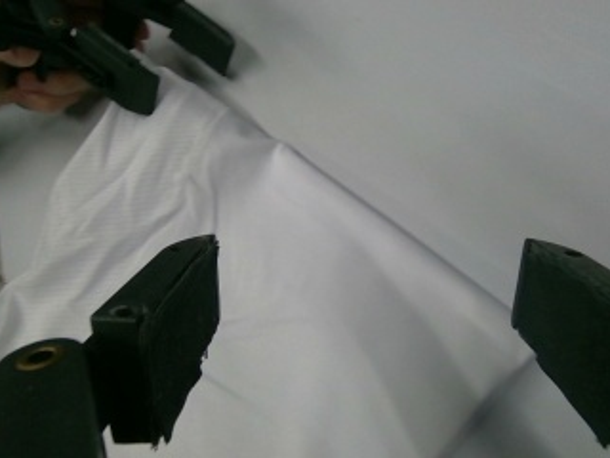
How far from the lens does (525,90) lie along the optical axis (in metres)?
0.175

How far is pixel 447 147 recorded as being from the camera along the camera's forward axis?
0.177 metres

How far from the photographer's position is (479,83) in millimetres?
185

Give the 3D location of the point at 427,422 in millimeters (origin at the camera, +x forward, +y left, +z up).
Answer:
(132, -40, -63)

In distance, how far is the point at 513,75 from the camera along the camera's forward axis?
7.09 inches

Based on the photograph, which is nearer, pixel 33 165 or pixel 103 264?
pixel 103 264

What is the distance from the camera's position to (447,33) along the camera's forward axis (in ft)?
0.672

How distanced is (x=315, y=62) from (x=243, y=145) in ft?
0.209

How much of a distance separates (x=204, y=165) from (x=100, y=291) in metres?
0.081

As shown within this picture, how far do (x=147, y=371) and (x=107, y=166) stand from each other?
17.9cm

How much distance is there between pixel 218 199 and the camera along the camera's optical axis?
21.2cm

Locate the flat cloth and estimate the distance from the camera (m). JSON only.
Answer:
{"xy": [304, 266], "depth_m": 0.177}

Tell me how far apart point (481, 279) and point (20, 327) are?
224 mm

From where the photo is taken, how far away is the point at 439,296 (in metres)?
0.150

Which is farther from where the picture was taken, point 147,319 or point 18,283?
point 18,283

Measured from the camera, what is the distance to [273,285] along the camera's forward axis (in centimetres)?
17.8

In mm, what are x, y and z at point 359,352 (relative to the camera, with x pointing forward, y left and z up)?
(151, -20, -45)

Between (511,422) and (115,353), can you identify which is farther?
(511,422)
